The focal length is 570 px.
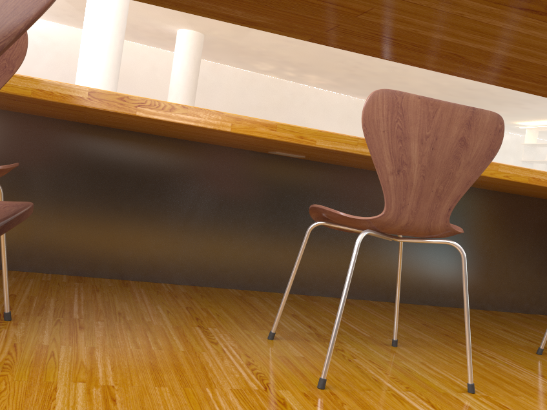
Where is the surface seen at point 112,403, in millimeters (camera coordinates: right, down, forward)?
(-294, 364, 1051)

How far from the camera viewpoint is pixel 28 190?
6.61ft

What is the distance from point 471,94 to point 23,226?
897cm

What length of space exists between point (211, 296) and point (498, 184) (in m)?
1.13

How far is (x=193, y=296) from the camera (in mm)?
2046

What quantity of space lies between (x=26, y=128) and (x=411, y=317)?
1.60m

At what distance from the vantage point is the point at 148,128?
1.84 m

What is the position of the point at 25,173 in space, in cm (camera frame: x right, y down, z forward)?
(-88, -11, 201)

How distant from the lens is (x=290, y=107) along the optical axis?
11.2 metres

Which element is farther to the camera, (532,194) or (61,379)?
(532,194)

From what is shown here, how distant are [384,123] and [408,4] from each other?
992 mm

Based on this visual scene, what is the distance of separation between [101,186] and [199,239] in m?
0.42

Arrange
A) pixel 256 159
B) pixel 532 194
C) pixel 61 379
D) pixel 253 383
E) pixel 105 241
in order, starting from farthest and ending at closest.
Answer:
pixel 532 194 → pixel 256 159 → pixel 105 241 → pixel 253 383 → pixel 61 379

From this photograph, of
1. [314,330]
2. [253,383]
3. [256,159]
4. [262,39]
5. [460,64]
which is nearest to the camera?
[460,64]

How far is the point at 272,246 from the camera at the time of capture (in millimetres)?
2330

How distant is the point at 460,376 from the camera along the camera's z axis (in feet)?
5.12

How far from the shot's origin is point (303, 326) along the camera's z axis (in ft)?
6.09

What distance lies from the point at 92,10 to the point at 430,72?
5.31 meters

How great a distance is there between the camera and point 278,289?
2354 mm

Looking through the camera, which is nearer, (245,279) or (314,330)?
(314,330)

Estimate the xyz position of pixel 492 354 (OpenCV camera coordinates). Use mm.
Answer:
(705, 481, 1869)

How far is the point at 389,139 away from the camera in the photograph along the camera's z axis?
1.32m

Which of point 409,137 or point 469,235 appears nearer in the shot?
point 409,137
